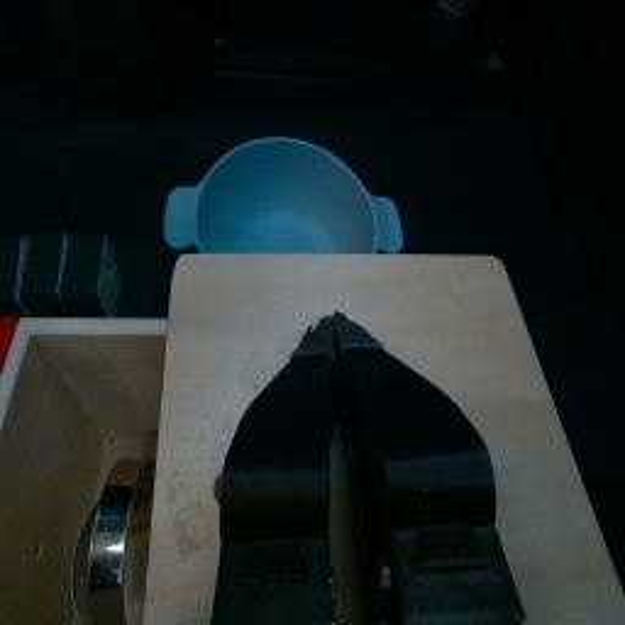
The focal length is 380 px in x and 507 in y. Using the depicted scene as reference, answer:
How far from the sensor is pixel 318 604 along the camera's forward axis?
0.063 meters

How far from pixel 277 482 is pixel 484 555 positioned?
38 millimetres

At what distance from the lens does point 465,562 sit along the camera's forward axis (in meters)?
0.067

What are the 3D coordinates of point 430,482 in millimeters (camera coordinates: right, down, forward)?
(22, 23, 71)

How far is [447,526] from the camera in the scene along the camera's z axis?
0.071 m

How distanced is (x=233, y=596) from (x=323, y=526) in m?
0.018

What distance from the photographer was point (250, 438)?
8.0 cm

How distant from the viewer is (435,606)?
6.2 centimetres

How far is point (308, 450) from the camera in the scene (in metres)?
0.076

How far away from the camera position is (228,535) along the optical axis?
2.77 inches

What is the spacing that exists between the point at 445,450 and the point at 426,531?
0.47 inches

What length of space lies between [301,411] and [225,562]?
30 millimetres

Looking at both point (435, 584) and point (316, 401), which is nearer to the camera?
point (435, 584)

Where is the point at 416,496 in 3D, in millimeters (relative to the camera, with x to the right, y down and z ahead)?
(20, 25, 70)

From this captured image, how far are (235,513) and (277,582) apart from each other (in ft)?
0.038

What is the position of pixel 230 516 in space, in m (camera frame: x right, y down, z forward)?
(-0.015, 0.028, 0.070)

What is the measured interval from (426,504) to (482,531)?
0.44 inches

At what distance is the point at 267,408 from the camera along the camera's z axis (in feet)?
0.296

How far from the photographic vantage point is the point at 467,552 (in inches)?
2.67
